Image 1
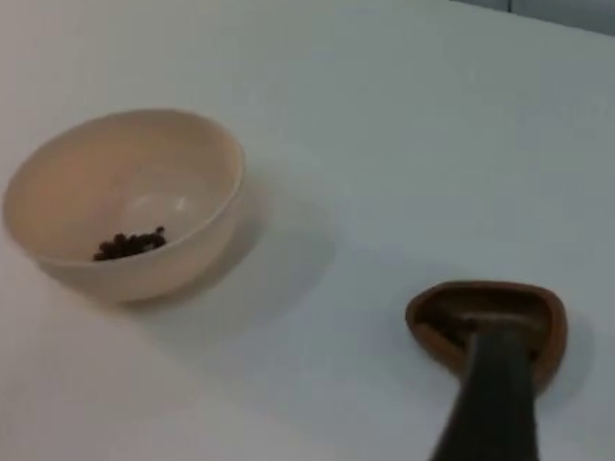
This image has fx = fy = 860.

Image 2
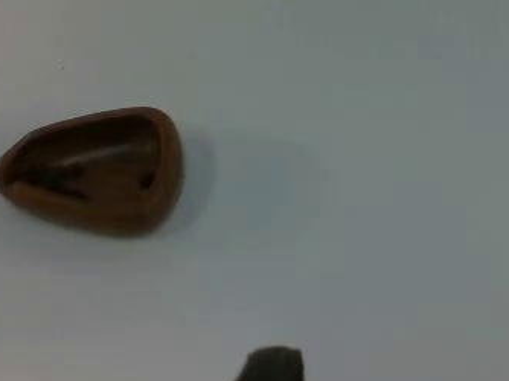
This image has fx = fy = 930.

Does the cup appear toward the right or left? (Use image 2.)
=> left
